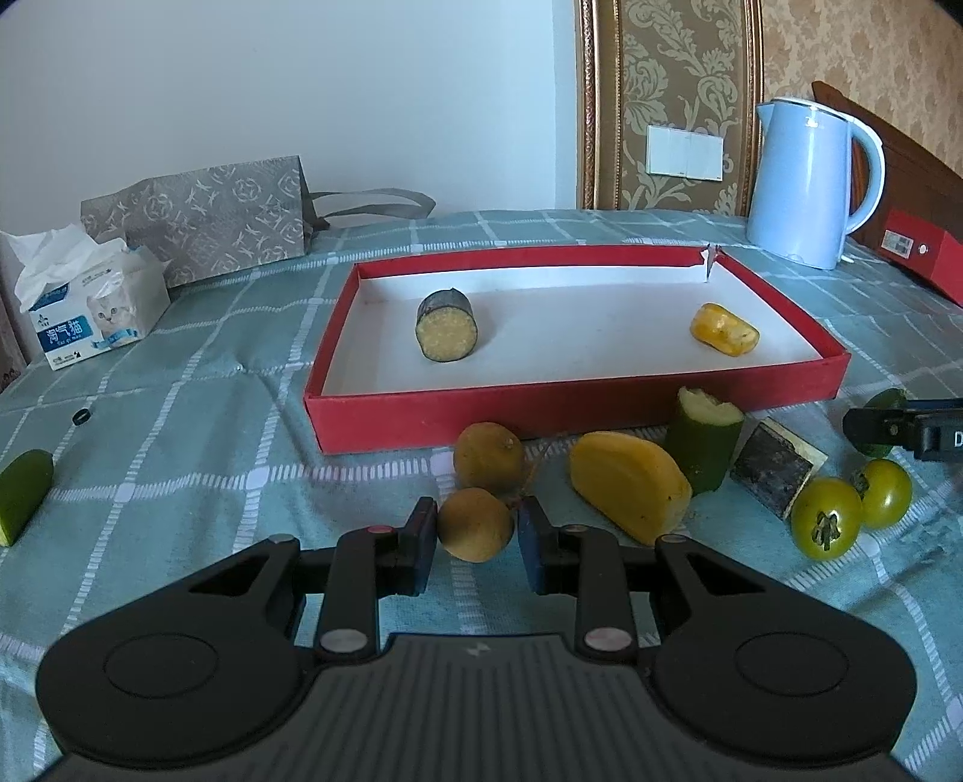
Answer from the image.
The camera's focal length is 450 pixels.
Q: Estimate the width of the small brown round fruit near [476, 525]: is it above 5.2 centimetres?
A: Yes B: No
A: B
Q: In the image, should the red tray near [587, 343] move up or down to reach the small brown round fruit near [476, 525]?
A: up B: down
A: B
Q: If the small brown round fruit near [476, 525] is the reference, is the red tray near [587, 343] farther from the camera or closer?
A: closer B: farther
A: B
